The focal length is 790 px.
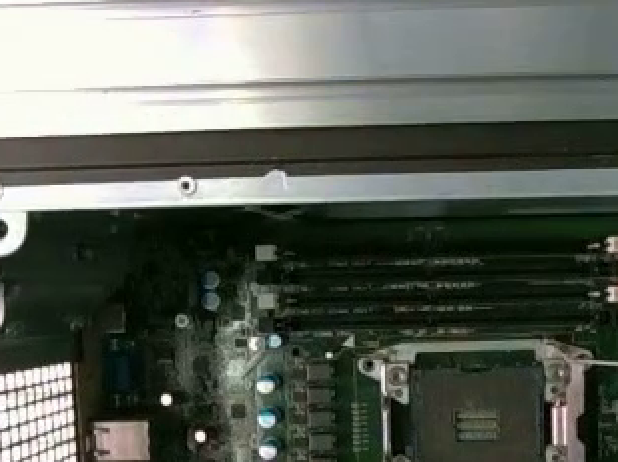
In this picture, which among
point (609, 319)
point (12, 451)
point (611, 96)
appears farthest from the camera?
point (611, 96)

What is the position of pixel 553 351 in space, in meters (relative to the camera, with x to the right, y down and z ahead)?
(0.106, 0.052, 0.330)

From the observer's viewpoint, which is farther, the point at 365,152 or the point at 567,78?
the point at 567,78

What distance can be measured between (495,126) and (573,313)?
6.39 inches

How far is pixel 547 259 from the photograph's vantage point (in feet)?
1.098

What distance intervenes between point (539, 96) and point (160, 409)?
8.73 inches

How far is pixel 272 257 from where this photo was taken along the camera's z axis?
0.339 meters

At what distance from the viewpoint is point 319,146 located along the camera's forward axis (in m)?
0.202

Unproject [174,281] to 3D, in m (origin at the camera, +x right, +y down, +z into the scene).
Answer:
(-0.058, 0.023, 0.359)

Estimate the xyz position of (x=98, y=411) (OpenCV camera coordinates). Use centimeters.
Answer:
(-8.9, 7.7, 34.3)

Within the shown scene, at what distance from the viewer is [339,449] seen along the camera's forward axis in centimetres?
34.3

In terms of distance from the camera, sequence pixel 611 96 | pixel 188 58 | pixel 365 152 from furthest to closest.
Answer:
1. pixel 188 58
2. pixel 611 96
3. pixel 365 152

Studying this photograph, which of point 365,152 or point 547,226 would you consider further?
point 547,226

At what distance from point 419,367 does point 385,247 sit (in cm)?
5.4

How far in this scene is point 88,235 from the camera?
0.277 metres

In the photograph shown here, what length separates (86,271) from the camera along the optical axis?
28.8 cm

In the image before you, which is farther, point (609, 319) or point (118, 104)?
point (118, 104)

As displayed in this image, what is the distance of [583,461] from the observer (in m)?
0.314

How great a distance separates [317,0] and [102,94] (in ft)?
0.356

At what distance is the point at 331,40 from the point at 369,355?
14.5 cm

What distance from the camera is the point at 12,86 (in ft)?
1.312

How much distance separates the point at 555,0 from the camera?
36.4 centimetres

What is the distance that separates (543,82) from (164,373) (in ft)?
0.708
